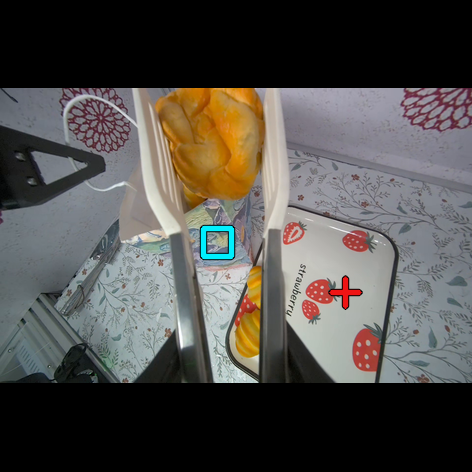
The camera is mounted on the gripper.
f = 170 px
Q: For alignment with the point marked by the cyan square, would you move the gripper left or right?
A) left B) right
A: A
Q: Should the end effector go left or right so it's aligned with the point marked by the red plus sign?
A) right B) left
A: A
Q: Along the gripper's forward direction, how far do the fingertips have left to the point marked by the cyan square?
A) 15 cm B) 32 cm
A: A
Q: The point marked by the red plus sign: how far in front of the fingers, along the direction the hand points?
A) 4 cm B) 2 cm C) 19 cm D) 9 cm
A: C
